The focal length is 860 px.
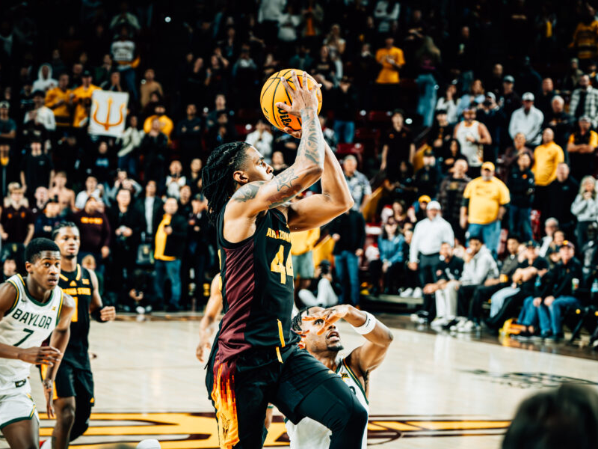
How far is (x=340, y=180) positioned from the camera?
415 cm

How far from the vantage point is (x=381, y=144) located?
20556 mm

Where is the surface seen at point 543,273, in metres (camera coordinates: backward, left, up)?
(-14.07, -4.00, -0.80)

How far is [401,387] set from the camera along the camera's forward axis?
9.26 metres

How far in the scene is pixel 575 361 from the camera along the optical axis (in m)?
11.6

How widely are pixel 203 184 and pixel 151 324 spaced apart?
35.5 ft

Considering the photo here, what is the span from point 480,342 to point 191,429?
7.64m

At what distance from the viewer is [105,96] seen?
1789 cm

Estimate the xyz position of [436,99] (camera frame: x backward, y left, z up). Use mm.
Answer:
(-20789, -3314, 3025)

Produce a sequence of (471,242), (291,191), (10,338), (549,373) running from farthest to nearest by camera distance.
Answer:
(471,242)
(549,373)
(10,338)
(291,191)

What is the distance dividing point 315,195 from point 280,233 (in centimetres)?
36

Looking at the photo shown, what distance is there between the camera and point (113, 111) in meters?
18.0

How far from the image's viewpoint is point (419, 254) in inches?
635

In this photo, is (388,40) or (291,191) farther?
(388,40)

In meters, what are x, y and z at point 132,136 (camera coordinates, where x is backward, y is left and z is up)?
(-18.04, 3.47, 1.83)

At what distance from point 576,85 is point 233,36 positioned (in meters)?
8.06

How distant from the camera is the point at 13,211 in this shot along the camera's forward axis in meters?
15.5

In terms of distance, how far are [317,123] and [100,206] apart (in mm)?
12105

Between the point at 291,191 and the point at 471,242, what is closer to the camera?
the point at 291,191

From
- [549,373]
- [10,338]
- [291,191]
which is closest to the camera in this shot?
[291,191]

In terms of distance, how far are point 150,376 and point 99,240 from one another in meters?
6.36

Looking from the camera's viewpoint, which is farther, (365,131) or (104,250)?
(365,131)

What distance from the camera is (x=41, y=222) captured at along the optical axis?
50.2 ft
